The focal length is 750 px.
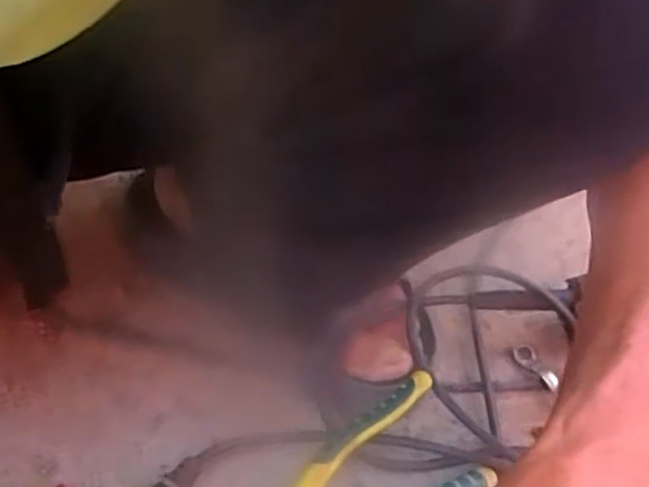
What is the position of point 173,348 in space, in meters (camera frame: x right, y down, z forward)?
(-0.110, 0.077, 0.536)

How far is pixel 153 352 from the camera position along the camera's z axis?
1.753 feet

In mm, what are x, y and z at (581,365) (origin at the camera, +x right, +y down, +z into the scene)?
(106, 51, 322)

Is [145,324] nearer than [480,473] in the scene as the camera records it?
No

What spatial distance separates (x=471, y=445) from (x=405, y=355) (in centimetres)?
7.4

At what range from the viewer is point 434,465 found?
1.612ft

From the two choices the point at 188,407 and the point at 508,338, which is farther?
the point at 508,338

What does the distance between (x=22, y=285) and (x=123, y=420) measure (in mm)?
143

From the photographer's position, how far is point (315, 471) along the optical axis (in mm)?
448

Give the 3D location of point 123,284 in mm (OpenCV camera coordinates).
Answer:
(-155, 32, 566)

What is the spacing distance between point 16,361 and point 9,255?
0.090 metres

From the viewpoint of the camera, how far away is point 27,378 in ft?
1.670

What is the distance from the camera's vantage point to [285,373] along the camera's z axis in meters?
0.509

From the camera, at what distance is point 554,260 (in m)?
0.625

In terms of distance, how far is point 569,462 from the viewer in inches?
11.36

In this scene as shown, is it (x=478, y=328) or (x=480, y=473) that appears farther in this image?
(x=478, y=328)

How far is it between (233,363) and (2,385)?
0.161m

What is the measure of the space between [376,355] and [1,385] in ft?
0.854

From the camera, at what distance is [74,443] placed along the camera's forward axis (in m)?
0.478

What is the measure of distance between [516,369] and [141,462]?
269 mm

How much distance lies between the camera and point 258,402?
498 mm
